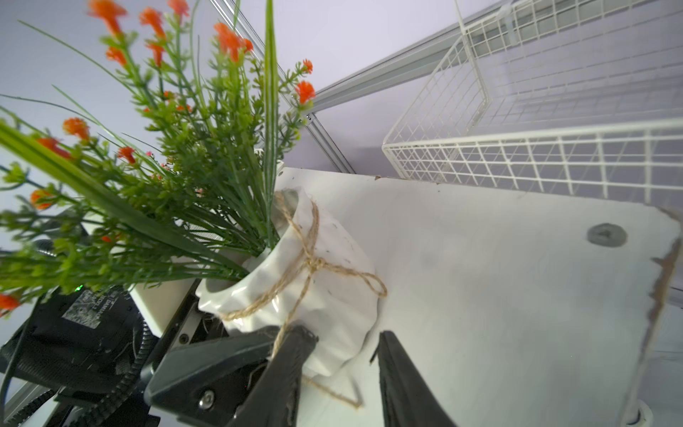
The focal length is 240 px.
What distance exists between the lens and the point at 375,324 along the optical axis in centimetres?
15.2

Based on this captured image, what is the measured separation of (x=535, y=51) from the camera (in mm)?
230

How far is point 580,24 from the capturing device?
0.195 meters

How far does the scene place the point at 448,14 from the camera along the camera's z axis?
0.264 meters

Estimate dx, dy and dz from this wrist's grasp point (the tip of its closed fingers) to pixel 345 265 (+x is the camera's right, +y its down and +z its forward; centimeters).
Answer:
(0.4, -2.0, 4.2)

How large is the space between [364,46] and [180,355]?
1.362ft

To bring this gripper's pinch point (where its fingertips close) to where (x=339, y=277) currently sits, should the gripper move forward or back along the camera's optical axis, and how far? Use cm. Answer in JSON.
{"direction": "forward", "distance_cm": 3.7}

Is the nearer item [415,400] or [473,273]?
[415,400]

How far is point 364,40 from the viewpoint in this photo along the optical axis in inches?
14.44

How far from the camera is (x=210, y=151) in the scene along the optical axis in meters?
0.103

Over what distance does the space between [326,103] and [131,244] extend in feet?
1.687

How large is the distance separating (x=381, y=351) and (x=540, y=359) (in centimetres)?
6.6

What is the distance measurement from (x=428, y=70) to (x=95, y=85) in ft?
2.050

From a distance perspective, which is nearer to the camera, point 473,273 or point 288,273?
point 288,273

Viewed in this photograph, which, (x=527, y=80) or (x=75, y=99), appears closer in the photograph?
(x=527, y=80)

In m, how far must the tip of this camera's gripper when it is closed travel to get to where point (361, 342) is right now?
0.056

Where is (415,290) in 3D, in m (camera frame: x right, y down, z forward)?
(0.048, 0.048, 0.149)

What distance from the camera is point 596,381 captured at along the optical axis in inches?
3.34

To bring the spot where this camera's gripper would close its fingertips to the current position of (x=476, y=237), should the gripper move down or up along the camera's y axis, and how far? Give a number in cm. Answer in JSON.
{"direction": "up", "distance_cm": 3.4}

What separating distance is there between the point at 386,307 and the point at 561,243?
0.097m

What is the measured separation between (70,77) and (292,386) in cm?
68.5

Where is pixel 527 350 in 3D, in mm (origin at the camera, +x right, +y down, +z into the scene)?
(80, 56, 101)

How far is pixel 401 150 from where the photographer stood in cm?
20.3

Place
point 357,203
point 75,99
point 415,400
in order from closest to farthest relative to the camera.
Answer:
point 415,400, point 357,203, point 75,99

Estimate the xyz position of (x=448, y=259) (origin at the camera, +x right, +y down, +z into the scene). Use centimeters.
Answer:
(6.9, 2.9, 14.9)

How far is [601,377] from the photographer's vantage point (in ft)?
0.278

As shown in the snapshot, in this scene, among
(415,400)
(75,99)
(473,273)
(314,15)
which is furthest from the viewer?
(75,99)
